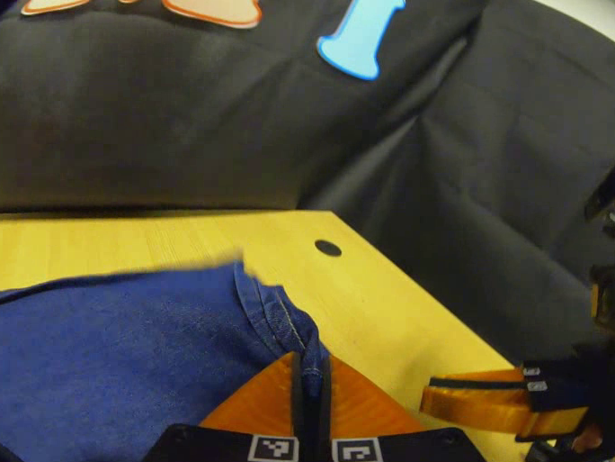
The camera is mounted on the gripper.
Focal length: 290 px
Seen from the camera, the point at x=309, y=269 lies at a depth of 44.8 cm.
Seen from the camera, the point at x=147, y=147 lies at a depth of 31.7 cm.
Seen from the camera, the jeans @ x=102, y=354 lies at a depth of 14.8 cm.
